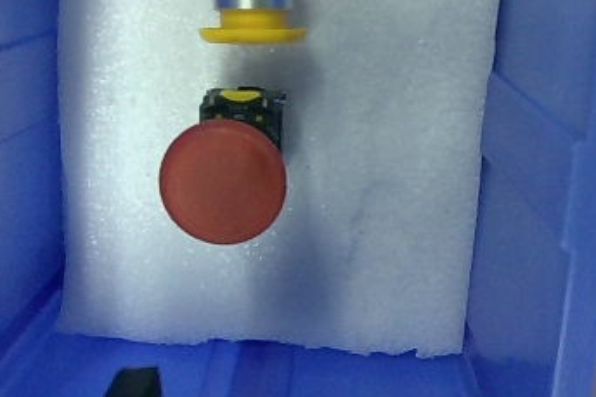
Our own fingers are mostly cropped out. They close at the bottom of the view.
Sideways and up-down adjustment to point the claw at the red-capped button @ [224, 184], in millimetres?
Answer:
Left by 47 millimeters / up by 22 millimeters
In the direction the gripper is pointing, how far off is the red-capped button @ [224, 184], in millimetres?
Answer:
81 millimeters
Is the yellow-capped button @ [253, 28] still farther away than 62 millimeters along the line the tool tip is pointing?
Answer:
Yes
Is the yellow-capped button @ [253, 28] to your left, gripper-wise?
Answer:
Yes
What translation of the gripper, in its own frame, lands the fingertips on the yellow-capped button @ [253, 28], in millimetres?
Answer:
Left by 43 millimeters / up by 67 millimeters / forward by 126 millimeters
